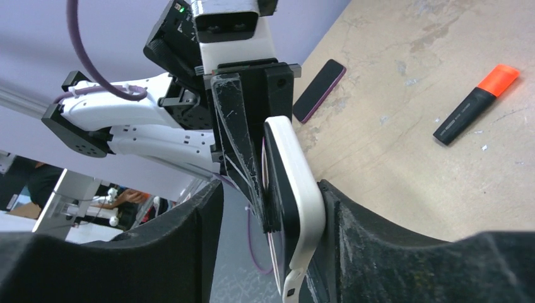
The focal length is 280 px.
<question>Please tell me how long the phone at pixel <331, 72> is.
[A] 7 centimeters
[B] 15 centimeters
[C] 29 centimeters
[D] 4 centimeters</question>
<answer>B</answer>
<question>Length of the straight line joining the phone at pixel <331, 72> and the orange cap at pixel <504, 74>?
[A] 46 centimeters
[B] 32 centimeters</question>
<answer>B</answer>
